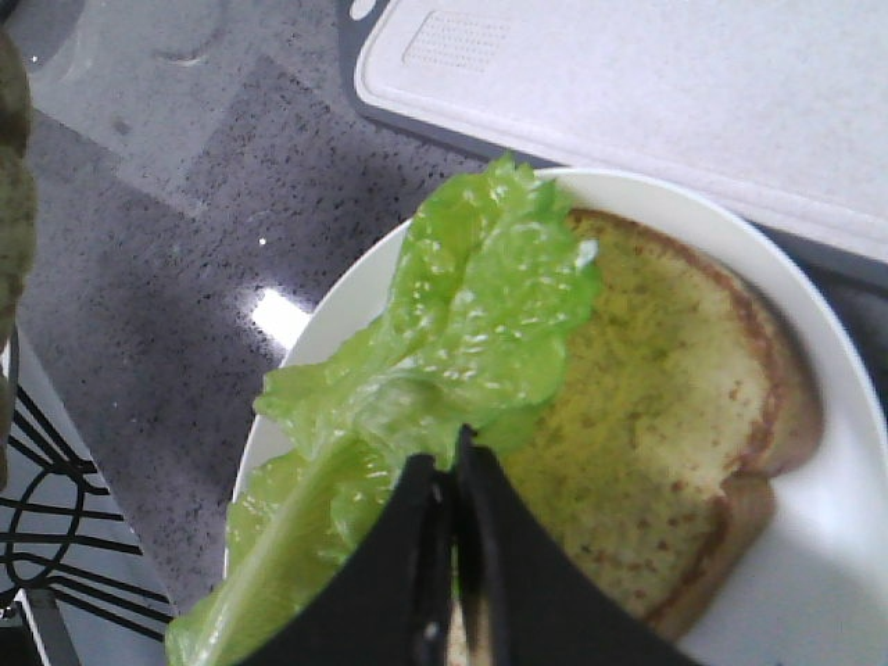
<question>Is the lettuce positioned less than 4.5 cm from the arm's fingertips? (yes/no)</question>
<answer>no</answer>
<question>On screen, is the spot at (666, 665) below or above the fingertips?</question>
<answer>below</answer>
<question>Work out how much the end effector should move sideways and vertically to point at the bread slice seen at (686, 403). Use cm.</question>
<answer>right: 5.0 cm, then up: 0.2 cm</answer>
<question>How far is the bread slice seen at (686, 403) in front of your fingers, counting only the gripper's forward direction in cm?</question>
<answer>roughly 3.4 cm</answer>
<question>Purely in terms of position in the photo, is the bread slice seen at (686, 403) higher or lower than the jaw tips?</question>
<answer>higher</answer>
